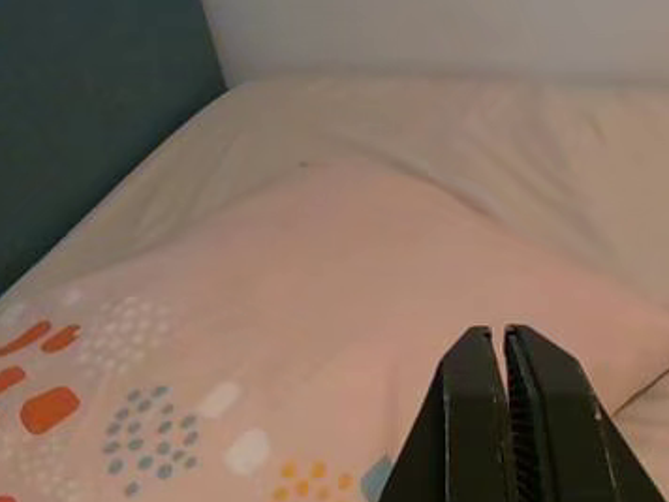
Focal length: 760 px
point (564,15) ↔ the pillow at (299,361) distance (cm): 60.6
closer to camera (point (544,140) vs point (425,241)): point (425,241)
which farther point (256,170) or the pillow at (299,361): point (256,170)
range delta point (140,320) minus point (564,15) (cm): -37.8
